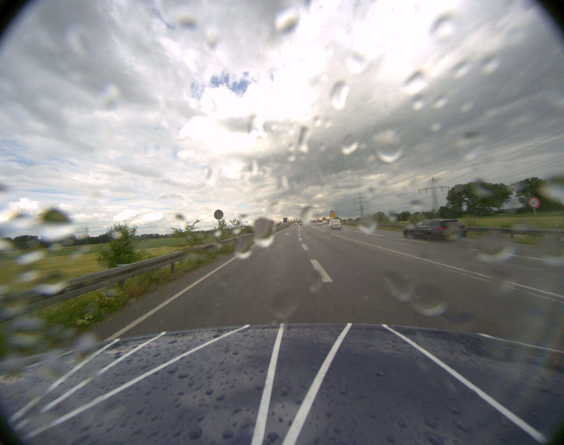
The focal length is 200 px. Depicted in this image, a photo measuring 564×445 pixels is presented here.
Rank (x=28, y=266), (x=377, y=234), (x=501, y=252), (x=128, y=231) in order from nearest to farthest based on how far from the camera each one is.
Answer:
(x=501, y=252) < (x=128, y=231) < (x=377, y=234) < (x=28, y=266)

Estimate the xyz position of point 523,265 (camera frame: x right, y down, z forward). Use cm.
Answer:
(790, 135, 651)

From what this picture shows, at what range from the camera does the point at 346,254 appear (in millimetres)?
9579

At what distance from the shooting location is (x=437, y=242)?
42.0ft

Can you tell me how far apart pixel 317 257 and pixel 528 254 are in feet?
27.9

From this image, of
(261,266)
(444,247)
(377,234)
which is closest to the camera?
(261,266)

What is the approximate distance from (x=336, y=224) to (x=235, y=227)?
2384 cm

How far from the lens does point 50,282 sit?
68.8ft

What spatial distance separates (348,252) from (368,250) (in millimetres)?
1149

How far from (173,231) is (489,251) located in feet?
85.7

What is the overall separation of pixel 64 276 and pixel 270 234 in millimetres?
25038

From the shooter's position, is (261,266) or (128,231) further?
(128,231)

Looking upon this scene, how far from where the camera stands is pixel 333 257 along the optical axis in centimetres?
907

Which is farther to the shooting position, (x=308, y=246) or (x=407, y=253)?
(x=308, y=246)

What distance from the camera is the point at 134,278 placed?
4473 millimetres

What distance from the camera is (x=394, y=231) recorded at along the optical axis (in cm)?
2418

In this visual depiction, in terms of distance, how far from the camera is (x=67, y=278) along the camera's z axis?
22786 mm

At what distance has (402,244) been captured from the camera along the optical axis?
12.5 metres

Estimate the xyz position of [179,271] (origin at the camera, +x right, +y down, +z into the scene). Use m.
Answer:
(-3.99, 1.79, 7.61)

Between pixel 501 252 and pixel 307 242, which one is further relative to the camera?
pixel 307 242

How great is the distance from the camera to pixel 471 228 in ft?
35.2

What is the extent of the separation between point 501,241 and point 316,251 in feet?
37.2

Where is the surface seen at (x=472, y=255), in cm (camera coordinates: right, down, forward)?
(805, 132, 842)
